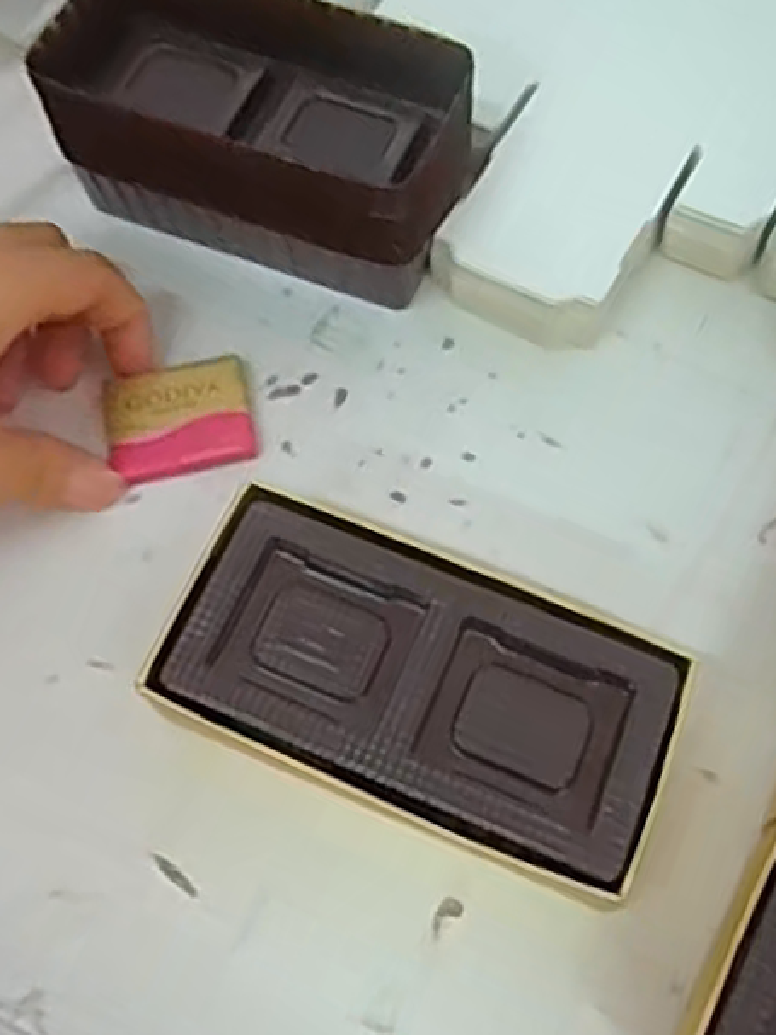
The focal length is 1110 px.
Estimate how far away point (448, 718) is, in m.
0.246
